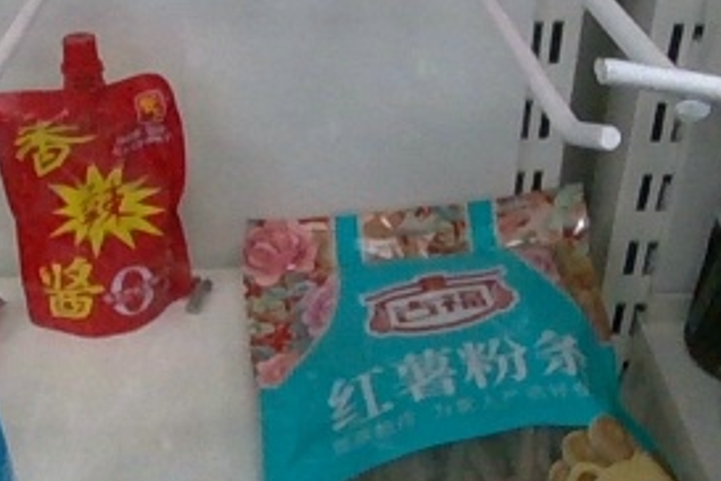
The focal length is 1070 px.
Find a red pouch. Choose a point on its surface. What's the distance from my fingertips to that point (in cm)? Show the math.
Where the fingertips would meet: at (369, 369), depth ≈ 10.0 cm
Red pouch: at (85, 151), depth ≈ 54.6 cm
Ahead = object depth − fingertip depth = 54.6 − 10.0 = 44.6 cm
Right of the fingertips ≈ -10.7 cm
Down from the fingertips ≈ -1.1 cm
Distance = √(ahead² + right² + down²) = √(44.6² + (-10.7)² + (-1.1)²) = 45.9 cm
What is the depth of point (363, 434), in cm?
48.2
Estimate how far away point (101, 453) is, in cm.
51.7
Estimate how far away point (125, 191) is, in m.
0.563
